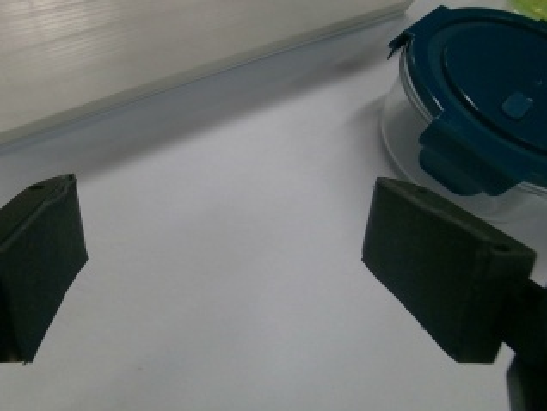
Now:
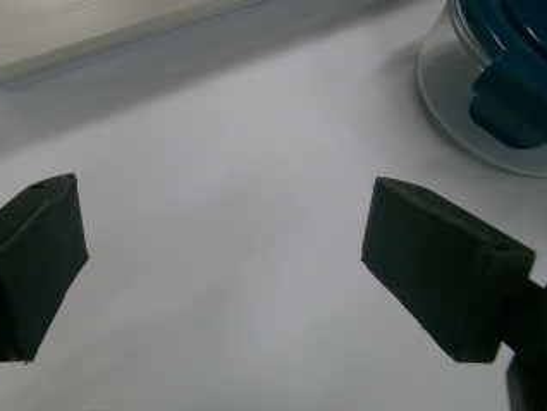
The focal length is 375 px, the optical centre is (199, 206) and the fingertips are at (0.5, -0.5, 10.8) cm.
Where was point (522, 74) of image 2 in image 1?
[456, 131]
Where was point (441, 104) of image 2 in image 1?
[400, 153]
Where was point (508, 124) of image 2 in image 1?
[450, 173]
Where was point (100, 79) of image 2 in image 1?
[84, 143]
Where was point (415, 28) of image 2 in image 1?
[379, 86]
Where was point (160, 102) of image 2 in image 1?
[143, 161]
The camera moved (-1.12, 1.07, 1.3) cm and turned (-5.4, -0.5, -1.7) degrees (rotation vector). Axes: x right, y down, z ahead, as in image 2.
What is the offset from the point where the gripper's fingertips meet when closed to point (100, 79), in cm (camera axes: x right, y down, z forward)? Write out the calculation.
Match in image 1: (84, 143)
Lens distortion: small
With the camera's turn undone = (84, 143) rotated by (5.4, 0.5, 1.7) degrees = (88, 103)
Disparity in y = 103 − 79 = 24 px
Pixels from centre = 103 − 206 = -103 px
Depth = (focal length × move down − pixels from centre × move ahead) / disparity = (375 × 1.07 − (-103) × 1.3) / 24 = (401.25 − (-133.9)) / 24 = 535.15 / 24 = 22.3 cm
Right of the camera = (x − centre x) × depth / focal length = (100 − 199) × 22.3 / 375 = -5.9 cm
Down from the camera = (y − centre y) × depth / focal length = (79 − 206) × 22.3 / 375 = -7.6 cm
From the fingertips = (right, down, depth) − fingertips = (-5.9, -7.6, 22.3) − (0.5, -0.5, 10.8) = (-6.4, -7.1, 11.5) cm
Between the fingers? no
